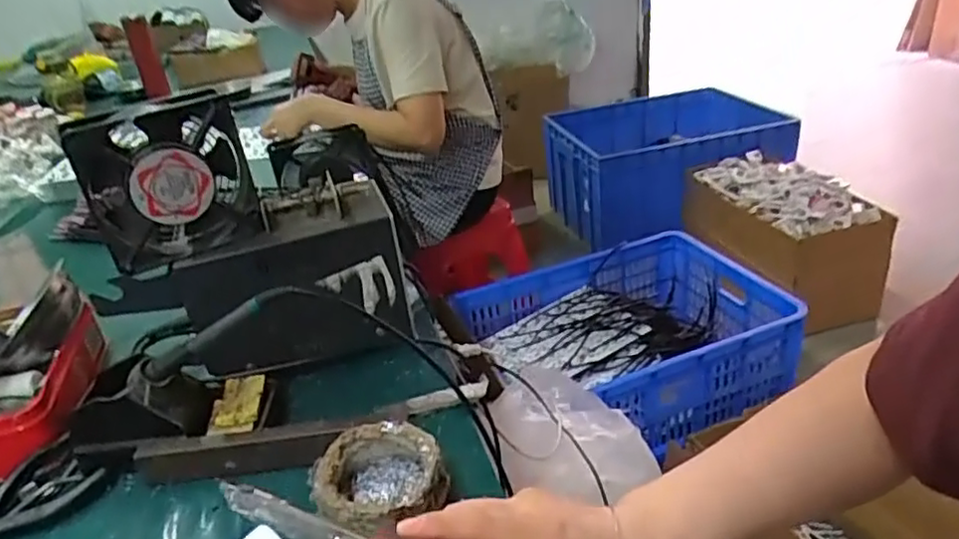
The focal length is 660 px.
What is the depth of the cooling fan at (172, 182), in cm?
53.2
